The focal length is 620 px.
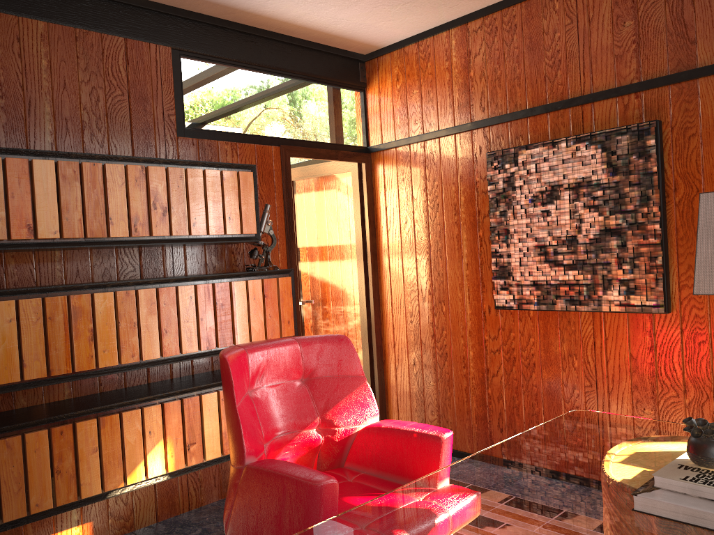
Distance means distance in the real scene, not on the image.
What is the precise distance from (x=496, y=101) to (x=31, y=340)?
2567 mm

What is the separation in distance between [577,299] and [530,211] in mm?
515

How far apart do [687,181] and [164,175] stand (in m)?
2.32

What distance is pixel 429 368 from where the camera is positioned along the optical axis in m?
3.87

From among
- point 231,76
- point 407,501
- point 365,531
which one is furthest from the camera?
point 231,76

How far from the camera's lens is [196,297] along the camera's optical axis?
2.88 meters

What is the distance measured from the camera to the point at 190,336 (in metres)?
2.84

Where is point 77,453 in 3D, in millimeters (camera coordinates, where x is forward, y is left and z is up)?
(2496, 1127, -753)

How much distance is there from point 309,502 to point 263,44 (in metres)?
2.72

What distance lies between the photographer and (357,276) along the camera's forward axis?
165 inches

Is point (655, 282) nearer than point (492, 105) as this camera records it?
Yes

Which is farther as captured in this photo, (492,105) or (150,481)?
(492,105)

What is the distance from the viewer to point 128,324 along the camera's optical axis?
2.64 m

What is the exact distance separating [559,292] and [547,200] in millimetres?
475

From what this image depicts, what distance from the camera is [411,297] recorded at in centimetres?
394

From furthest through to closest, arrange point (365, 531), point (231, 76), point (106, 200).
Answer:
point (231, 76)
point (106, 200)
point (365, 531)

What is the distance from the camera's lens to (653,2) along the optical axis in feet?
9.14

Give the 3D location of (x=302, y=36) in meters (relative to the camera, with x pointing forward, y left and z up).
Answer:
(3.69, 0.33, 1.38)

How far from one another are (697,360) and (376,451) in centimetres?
156

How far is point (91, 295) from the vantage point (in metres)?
2.57

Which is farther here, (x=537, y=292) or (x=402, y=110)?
(x=402, y=110)

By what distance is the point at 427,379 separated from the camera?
3.88 m

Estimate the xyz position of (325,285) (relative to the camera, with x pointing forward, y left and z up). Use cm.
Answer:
(437, 22, -13)
